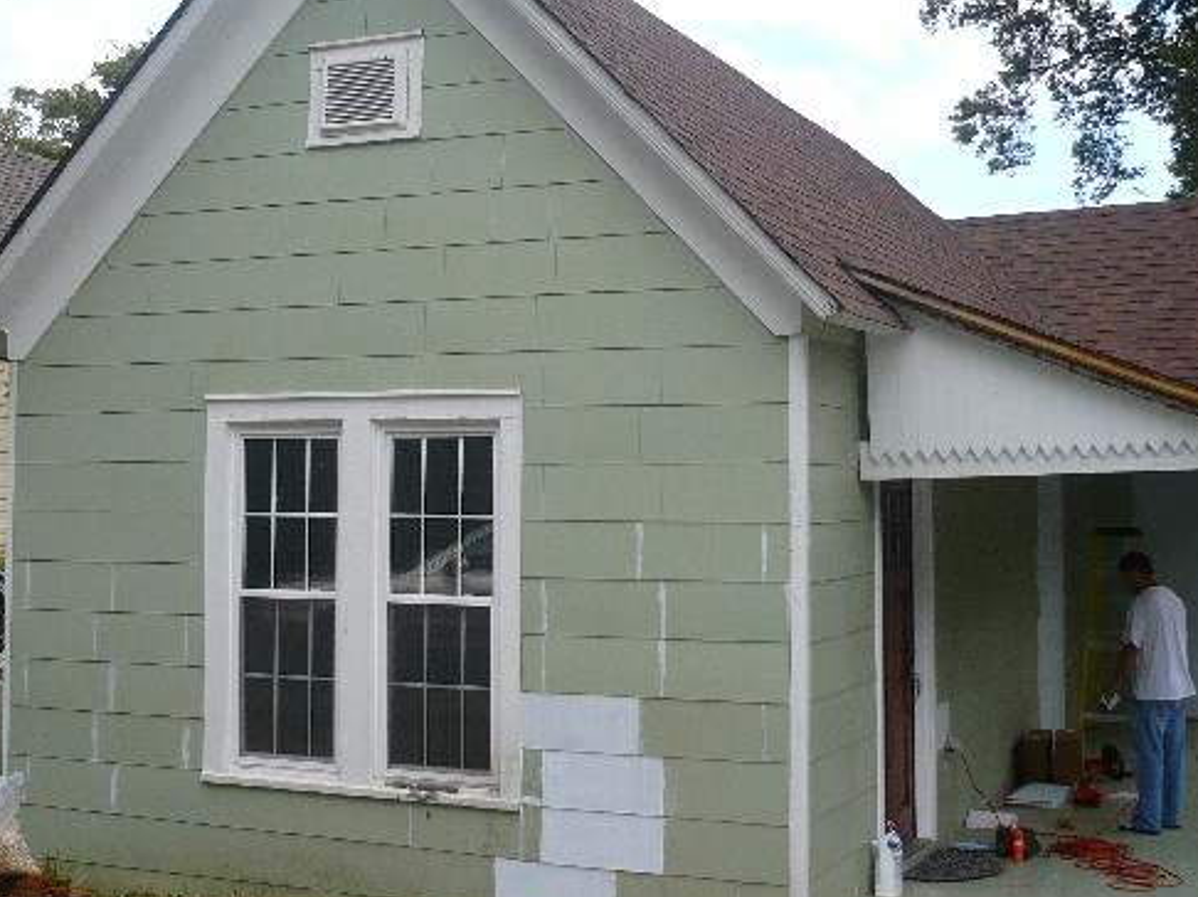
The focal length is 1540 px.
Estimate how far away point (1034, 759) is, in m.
11.27
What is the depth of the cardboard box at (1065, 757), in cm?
1114.8
